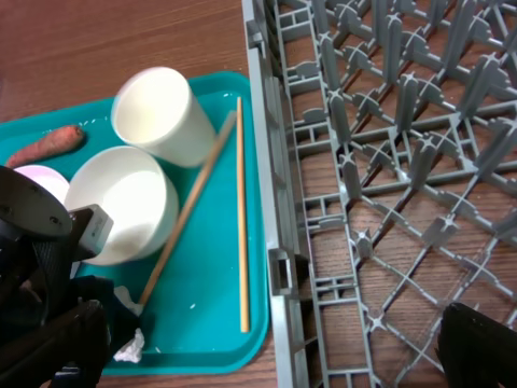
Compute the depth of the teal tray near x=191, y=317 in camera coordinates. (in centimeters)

33.1

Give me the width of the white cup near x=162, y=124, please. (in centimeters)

9.5

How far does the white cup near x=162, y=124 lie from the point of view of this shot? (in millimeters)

303

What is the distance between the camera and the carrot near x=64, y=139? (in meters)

0.412

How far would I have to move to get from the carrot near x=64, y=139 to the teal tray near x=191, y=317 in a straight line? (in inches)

10.3

